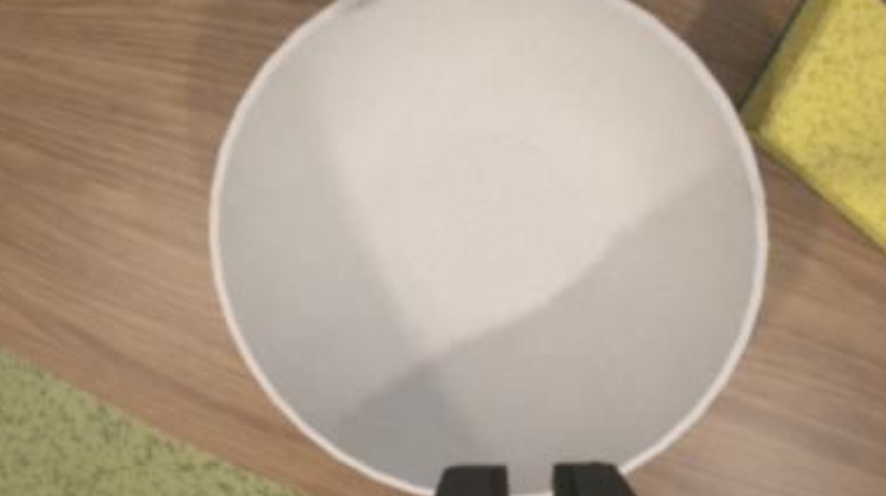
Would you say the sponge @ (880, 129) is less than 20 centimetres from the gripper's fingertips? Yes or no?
yes
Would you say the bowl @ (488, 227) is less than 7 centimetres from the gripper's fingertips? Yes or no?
no
